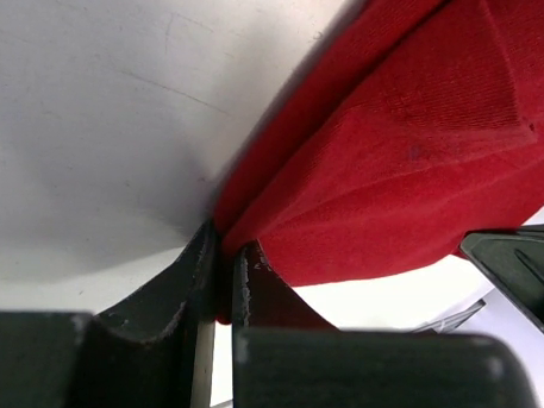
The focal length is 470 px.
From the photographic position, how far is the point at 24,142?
0.289 feet

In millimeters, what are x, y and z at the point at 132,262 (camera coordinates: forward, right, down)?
(141, -43, 18)

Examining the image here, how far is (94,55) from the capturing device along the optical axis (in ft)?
0.270

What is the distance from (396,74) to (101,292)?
108mm

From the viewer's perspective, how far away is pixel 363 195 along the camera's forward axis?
163mm

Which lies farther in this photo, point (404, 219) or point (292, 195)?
point (404, 219)

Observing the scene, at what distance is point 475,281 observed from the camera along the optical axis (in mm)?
563

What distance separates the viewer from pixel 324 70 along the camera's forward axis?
11.6cm

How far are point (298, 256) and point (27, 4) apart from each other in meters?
0.131

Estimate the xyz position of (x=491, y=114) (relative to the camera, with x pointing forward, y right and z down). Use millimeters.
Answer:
(116, 54, -22)

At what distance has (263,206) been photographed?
13.3 cm

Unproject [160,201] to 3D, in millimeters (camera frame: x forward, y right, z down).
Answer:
(126, -31, -1)

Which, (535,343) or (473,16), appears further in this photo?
(535,343)

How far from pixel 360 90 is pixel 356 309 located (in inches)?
10.12

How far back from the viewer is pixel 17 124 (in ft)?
0.276

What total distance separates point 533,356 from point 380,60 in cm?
81.8

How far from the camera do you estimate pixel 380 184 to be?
0.165 m

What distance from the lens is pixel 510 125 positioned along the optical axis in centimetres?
11.8

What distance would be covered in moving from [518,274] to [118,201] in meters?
0.276

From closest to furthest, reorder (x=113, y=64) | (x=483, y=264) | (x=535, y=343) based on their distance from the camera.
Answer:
(x=113, y=64) → (x=483, y=264) → (x=535, y=343)

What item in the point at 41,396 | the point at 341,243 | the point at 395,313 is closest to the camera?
the point at 41,396

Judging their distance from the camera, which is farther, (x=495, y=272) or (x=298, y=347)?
(x=495, y=272)

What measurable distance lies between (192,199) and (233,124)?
0.028m
